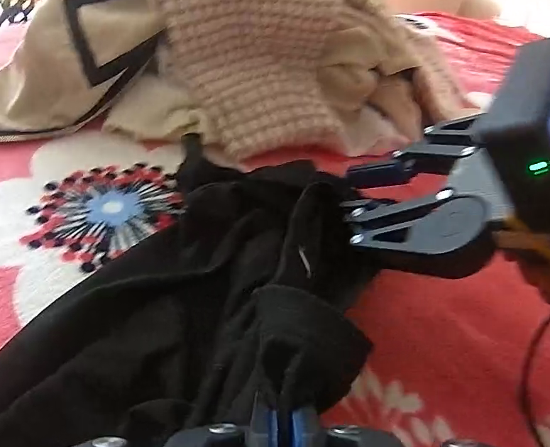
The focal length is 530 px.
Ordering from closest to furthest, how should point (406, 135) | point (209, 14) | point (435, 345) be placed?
point (435, 345) < point (209, 14) < point (406, 135)

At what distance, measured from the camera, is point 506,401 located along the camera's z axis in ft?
0.94

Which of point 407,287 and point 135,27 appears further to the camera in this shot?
point 135,27

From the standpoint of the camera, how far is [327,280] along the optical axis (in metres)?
0.32

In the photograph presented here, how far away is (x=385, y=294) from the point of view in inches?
13.86

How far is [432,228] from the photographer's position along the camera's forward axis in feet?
0.88

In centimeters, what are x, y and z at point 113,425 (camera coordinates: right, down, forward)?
(-7.6, 9.3, 22.8)

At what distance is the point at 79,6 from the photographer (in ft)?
1.53

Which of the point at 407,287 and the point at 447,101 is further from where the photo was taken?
the point at 447,101

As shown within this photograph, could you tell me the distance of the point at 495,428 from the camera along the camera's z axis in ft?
0.88

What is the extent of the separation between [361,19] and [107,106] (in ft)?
0.83

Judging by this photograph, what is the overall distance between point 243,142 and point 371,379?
0.25m

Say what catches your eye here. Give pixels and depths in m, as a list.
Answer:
- garment (162, 333): 0.276 m

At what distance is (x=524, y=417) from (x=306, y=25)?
37.0cm

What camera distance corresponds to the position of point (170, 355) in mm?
266

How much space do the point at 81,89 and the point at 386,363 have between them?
35.9cm

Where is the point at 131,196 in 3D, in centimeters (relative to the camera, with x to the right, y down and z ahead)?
(-11.0, -2.2, 39.7)

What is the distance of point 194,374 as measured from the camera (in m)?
0.26
